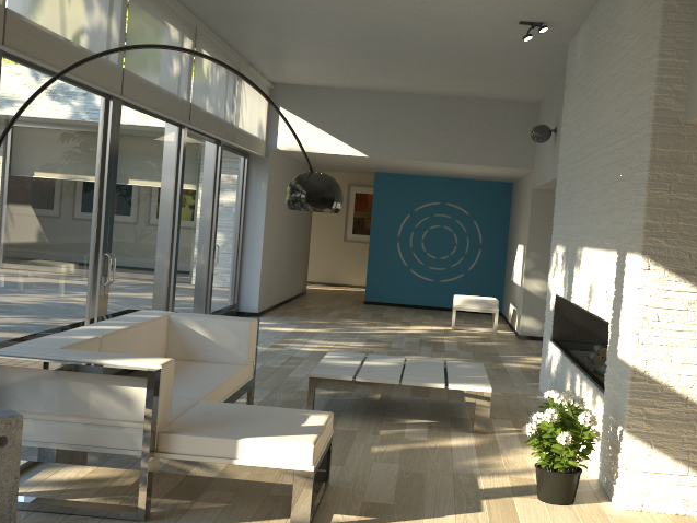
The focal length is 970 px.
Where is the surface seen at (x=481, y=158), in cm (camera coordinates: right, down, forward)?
(173, -134, 1244)

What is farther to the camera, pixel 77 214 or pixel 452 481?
pixel 77 214

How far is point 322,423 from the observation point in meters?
4.60

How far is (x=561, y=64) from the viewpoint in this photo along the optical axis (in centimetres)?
942

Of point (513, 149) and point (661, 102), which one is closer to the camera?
point (661, 102)

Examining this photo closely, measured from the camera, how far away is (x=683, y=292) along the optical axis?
15.6 feet

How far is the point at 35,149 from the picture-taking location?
5.79 metres

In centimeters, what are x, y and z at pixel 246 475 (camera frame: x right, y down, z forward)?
(-43, 92, 419)

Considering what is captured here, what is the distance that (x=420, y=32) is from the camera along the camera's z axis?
27.9 feet

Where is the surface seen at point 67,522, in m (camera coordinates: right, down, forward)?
(-1.16, 1.08, 4.09)

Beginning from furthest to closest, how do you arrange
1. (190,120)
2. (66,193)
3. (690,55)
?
(190,120), (66,193), (690,55)

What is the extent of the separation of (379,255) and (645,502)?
11.4 meters

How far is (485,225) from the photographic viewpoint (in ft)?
52.1

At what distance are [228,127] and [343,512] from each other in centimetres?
661

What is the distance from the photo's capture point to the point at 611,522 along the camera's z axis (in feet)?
15.0

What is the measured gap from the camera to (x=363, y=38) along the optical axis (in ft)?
29.7

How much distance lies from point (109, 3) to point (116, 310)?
7.49 feet

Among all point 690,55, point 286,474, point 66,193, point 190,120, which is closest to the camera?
point 286,474

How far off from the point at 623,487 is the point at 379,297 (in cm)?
1132

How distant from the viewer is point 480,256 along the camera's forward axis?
1590 centimetres

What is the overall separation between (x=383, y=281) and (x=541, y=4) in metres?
9.27

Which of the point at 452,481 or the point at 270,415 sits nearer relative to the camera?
the point at 270,415

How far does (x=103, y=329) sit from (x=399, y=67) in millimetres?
6076
